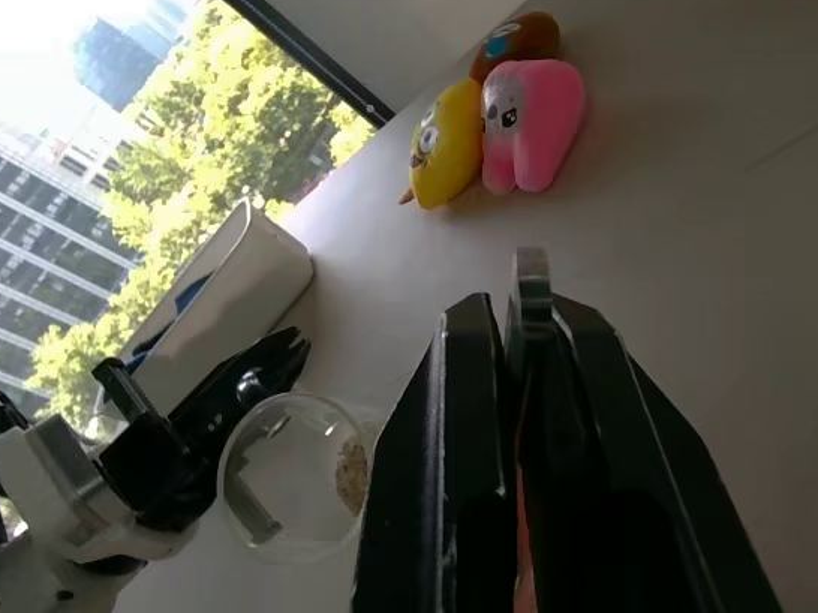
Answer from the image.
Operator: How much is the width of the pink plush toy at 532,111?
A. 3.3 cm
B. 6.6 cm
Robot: B
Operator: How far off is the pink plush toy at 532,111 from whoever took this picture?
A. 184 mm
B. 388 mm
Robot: B
